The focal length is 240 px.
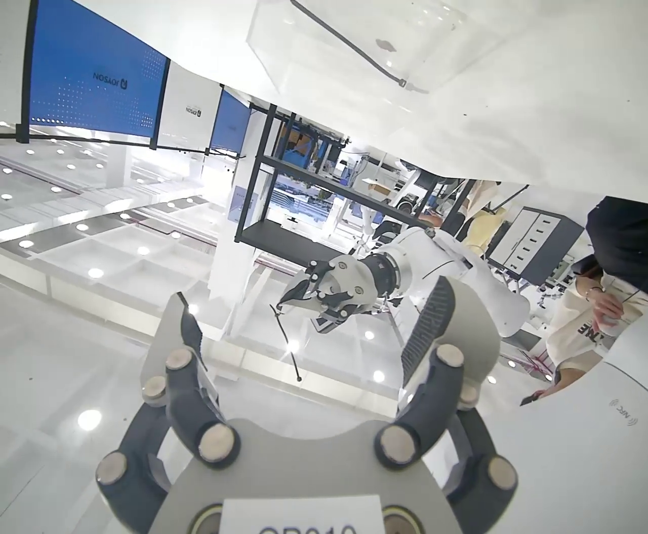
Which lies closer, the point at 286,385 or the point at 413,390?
the point at 413,390

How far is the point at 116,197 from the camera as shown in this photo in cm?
402.0

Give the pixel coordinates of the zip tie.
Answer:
(285, 336)

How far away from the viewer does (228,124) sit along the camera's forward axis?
4081mm

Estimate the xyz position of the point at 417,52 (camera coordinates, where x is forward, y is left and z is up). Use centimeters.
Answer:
(13.7, -5.9, 13.2)

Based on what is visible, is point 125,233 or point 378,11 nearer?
point 378,11

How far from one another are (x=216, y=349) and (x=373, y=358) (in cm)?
239.4

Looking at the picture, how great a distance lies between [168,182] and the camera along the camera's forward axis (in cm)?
509.4

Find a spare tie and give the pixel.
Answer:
(355, 48)

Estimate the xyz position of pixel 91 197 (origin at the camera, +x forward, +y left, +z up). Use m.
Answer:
(3.709, 3.685, 1.162)

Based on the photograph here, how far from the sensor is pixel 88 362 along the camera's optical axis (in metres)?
2.475

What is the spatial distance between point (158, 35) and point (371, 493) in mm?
530

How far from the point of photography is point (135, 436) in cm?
6.6

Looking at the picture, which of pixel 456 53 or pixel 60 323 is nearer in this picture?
pixel 456 53

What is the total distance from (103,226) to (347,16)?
215.15 inches

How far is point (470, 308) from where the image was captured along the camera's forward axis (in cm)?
8.1

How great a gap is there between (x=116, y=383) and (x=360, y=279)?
3257 mm

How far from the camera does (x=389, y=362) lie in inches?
158.85

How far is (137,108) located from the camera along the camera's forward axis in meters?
2.275
